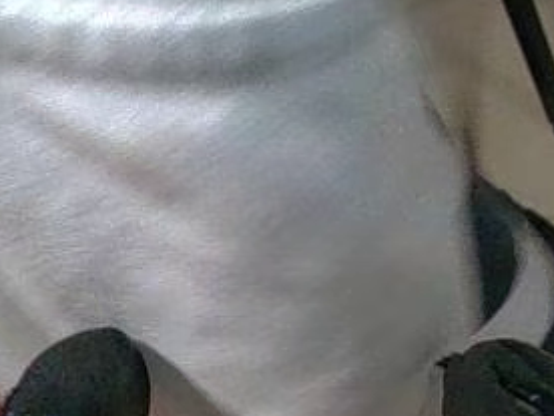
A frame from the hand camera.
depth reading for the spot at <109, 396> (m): 0.079
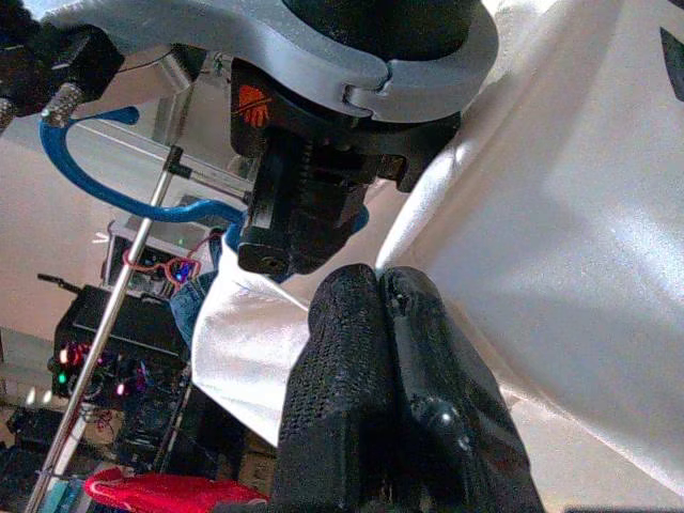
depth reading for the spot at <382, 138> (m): 0.107
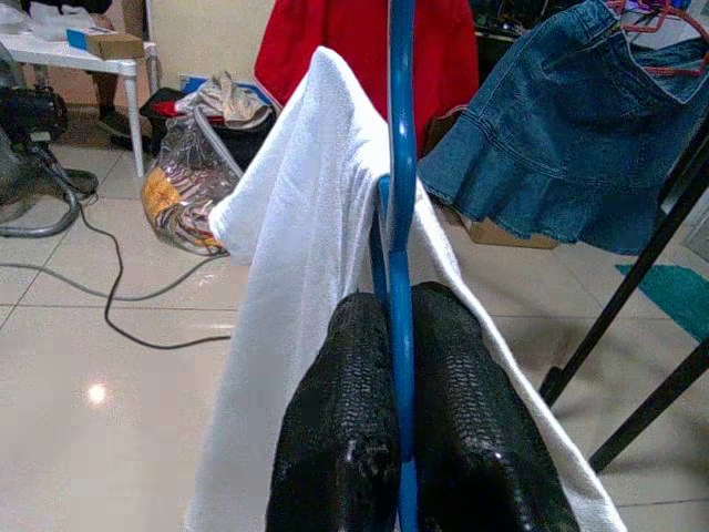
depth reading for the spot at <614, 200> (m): 0.748
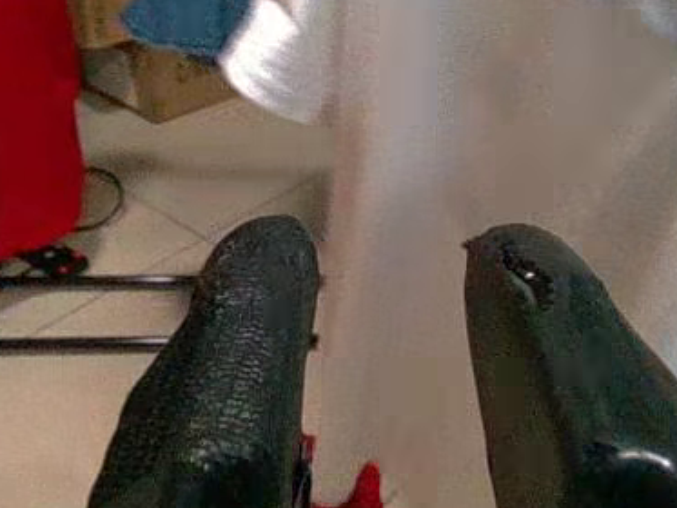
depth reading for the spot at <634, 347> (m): 0.071
